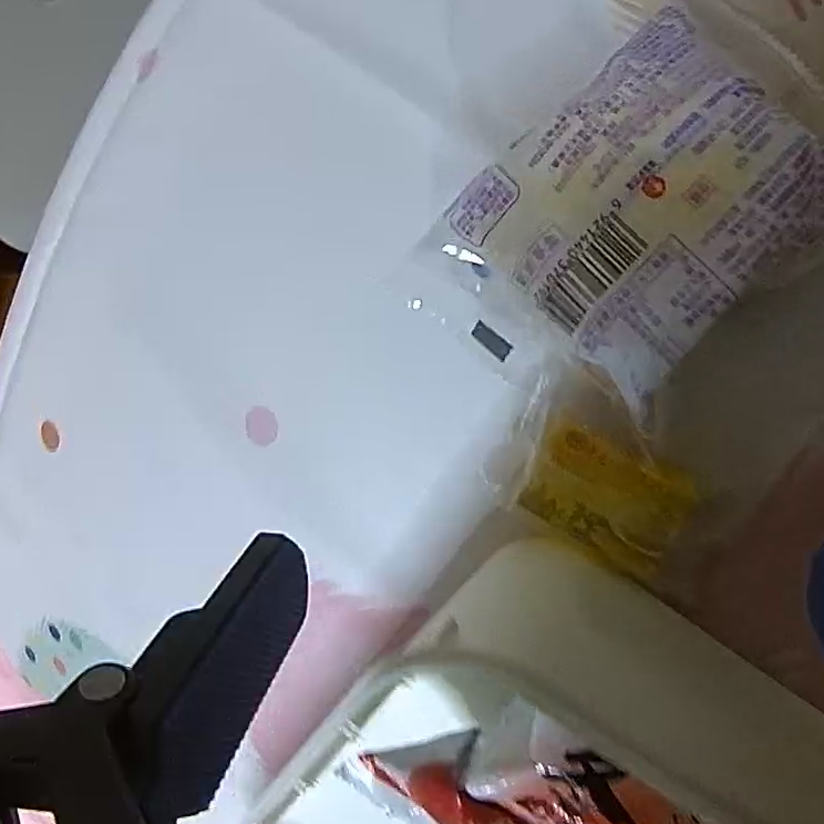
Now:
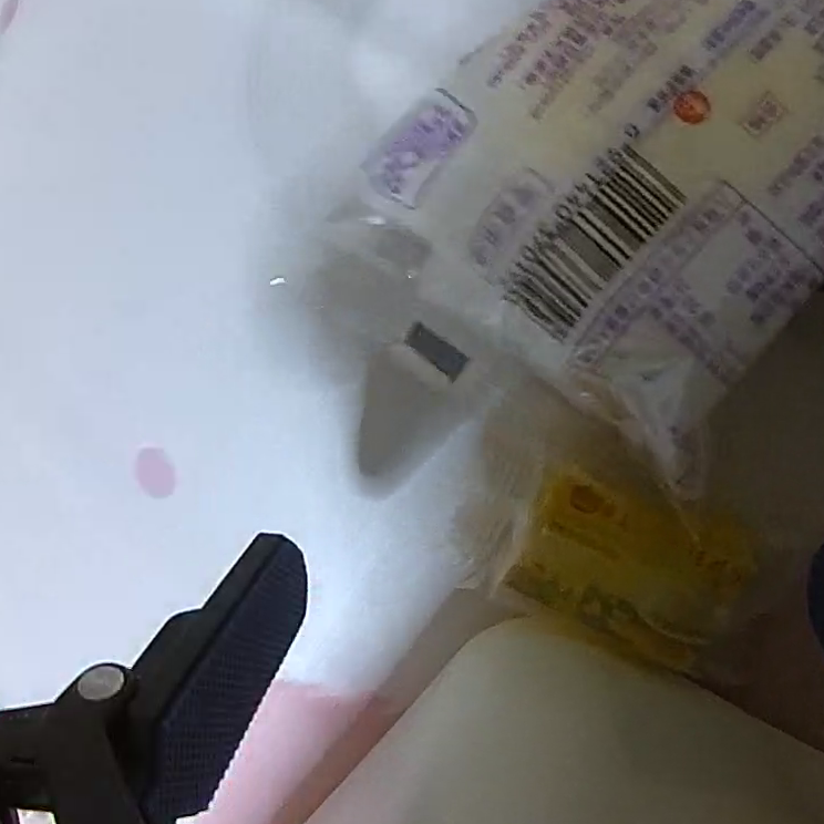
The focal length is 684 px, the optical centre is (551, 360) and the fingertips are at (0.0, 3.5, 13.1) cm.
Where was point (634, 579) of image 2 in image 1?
[608, 502]
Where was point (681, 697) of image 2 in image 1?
[649, 611]
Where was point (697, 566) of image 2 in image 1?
[654, 493]
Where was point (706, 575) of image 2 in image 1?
[661, 501]
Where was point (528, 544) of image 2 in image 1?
[535, 473]
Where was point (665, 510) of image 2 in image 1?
[633, 448]
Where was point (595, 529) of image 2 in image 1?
[582, 463]
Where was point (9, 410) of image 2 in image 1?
[136, 378]
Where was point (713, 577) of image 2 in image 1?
[666, 503]
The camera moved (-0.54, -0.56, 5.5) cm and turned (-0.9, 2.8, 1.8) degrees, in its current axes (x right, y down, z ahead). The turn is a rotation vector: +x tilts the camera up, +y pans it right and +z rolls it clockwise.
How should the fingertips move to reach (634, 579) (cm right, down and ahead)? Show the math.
Match in image 1: (608, 502)
Lens distortion: small
Corrected for the turn = (608, 502) rotated by (0.9, -2.8, -1.8) degrees = (579, 489)
Disparity in y = 489 − 579 = -90 px
Pixels from centre = 489 − 360 = 129 px
Depth = (focal length × move down − pixels from centre × move ahead) ÷ disparity = (684 × (-0.56) − 129 × 5.5) ÷ (-90) = (-383.04 − 709.5) ÷ (-90) = -1092.54 ÷ (-90) = 12.1 cm
Right of the camera = (x − centre x) × depth ÷ focal length = (634 − 551) × 12.1 ÷ 684 = 1.5 cm
Down from the camera = (y − centre y) × depth ÷ focal length = (579 − 360) × 12.1 ÷ 684 = 3.9 cm
From the fingertips = (right, down, depth) − fingertips = (1.5, 3.9, 12.1) − (0.0, 3.5, 13.1) = (1.5, 0.4, -1.0) cm
Between the fingers? yes
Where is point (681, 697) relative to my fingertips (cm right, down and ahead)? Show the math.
Match in image 1: (649, 611)
Lens distortion: too large to triangulate
Depth by eye ≈ 12.2 cm
Right of the camera ≈ 2.6 cm
Down from the camera ≈ 6.7 cm
From the fingertips = (right, down, depth) − fingertips = (2.6, 6.7, 12.2) − (0.0, 3.5, 13.1) = (2.6, 3.2, -0.9) cm
Between the fingers? no
